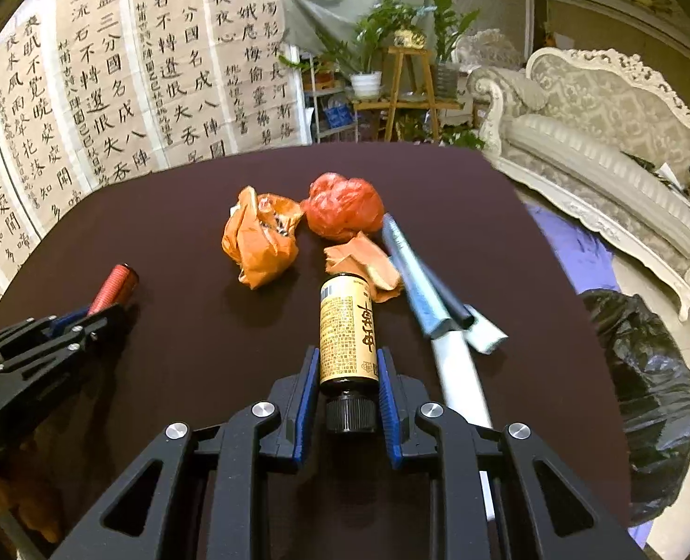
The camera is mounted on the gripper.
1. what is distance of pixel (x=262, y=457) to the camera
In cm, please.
Roughly 6.3 cm.
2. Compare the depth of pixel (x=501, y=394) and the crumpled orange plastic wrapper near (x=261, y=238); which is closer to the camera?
Pixel (x=501, y=394).
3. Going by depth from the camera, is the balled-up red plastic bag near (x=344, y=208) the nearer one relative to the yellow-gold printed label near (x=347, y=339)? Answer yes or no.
No.
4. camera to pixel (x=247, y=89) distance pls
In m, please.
Roughly 0.908 m.
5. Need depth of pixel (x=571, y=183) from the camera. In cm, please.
Roughly 108.9 cm.
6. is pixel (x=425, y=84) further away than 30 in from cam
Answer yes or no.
Yes.
